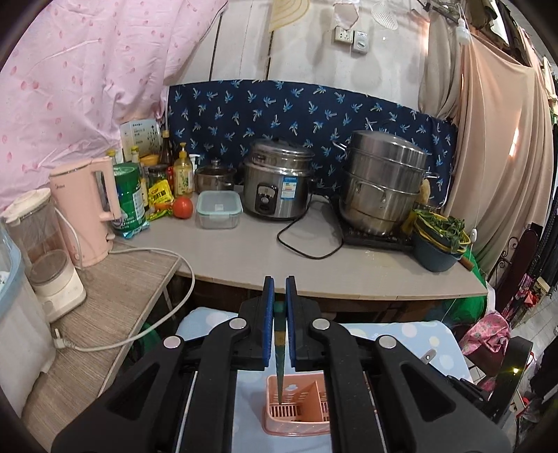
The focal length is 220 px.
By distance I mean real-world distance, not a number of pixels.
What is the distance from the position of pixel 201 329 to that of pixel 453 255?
2.454ft

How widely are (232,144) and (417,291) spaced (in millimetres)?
937

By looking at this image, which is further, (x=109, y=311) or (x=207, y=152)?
(x=207, y=152)

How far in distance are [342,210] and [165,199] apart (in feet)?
2.097

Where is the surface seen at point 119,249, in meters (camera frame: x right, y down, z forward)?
(-0.425, 0.062, 0.450)

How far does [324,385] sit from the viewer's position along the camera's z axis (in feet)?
0.713

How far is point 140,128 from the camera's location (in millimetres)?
696

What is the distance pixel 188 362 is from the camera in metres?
0.064

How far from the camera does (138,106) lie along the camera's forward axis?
0.646 m

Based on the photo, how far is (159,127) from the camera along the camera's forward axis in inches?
33.17

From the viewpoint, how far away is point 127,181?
47.3cm

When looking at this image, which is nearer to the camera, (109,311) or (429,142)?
(109,311)

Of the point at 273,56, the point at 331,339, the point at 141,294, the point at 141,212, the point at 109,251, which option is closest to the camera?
the point at 331,339

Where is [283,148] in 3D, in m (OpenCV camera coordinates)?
(0.012, -0.251, 0.661)

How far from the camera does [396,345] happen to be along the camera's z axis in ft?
0.203

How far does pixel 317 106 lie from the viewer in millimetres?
797

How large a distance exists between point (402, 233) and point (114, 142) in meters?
1.154

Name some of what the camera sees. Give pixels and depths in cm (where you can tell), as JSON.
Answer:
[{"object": "green chopstick", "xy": [279, 362]}, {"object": "grey counter", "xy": [314, 276], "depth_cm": 52.7}, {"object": "pink slotted utensil basket", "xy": [296, 411]}]
